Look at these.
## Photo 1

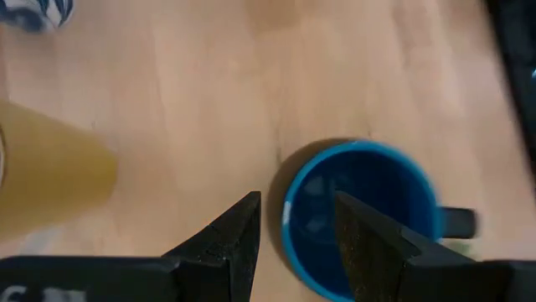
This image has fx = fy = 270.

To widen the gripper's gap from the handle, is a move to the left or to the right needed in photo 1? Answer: left
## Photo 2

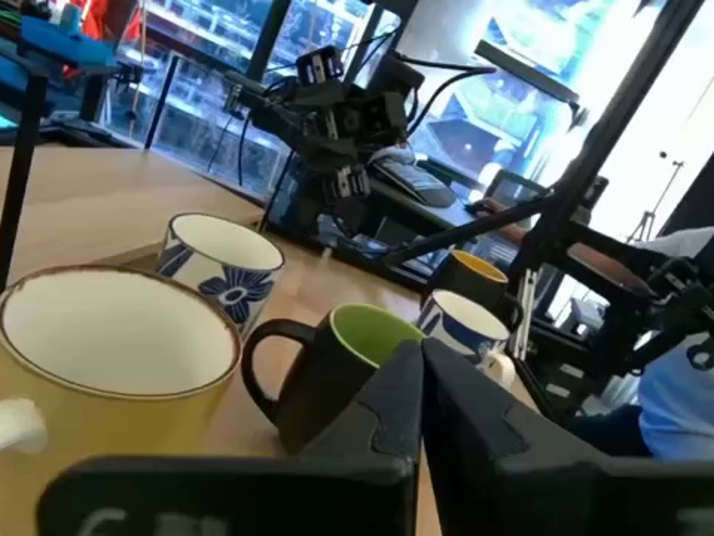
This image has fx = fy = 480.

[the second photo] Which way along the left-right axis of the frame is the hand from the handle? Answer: right
